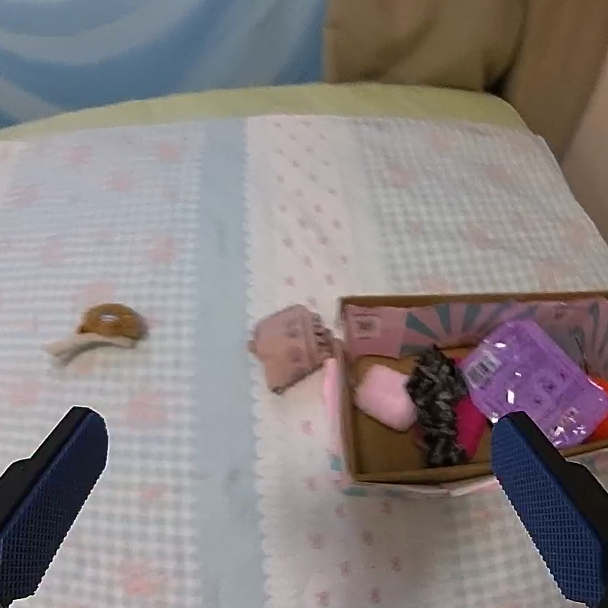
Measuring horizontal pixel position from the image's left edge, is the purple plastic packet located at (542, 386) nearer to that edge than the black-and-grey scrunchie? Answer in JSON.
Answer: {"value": "no"}
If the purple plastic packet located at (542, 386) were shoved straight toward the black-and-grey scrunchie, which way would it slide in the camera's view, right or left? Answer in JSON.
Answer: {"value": "left"}
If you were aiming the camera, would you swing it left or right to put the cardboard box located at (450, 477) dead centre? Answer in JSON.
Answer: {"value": "right"}
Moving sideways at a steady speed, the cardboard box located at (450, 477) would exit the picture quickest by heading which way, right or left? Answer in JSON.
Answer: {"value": "right"}
